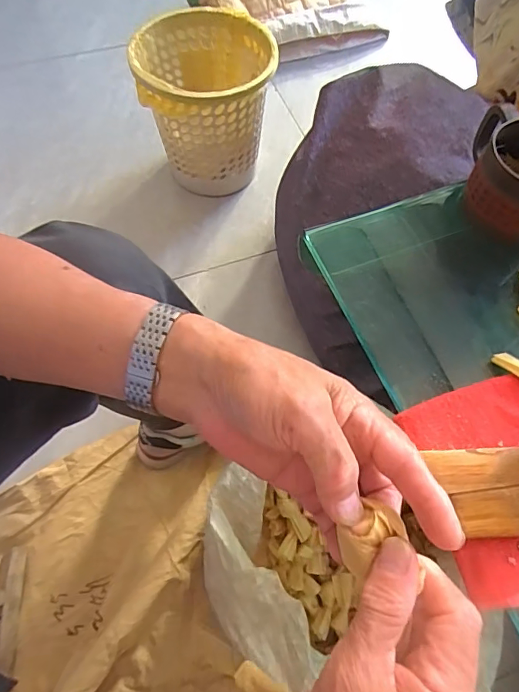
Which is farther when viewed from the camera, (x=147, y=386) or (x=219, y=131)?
(x=219, y=131)

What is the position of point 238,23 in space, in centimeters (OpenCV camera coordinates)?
(-3.8, -60.5, 85.2)

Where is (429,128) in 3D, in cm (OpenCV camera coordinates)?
(24.4, -31.1, 64.5)

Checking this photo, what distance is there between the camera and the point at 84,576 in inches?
28.02

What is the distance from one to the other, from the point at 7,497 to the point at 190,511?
10.74 inches

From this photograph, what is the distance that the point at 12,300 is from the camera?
28.3 cm

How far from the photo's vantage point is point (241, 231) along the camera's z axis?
3.199 feet

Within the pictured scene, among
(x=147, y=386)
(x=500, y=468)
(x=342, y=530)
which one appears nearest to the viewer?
(x=342, y=530)

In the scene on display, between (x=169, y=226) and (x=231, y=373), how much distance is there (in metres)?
0.852

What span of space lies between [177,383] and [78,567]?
57.9cm

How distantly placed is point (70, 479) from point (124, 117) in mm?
820

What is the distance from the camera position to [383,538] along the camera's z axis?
9.30 inches

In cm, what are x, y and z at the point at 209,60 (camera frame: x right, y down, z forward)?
(-10.1, -59.2, 94.7)

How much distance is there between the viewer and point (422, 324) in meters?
0.464

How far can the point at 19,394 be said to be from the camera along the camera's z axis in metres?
0.427

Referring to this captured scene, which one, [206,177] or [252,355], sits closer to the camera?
[252,355]

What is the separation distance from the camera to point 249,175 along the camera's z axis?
101.5 centimetres

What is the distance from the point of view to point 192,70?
973mm

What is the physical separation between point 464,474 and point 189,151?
31.05 inches

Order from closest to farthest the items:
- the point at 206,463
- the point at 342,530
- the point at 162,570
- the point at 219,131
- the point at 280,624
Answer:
the point at 342,530
the point at 280,624
the point at 162,570
the point at 206,463
the point at 219,131

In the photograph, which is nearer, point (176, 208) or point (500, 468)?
point (500, 468)

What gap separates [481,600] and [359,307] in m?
0.247

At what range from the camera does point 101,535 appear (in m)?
0.727
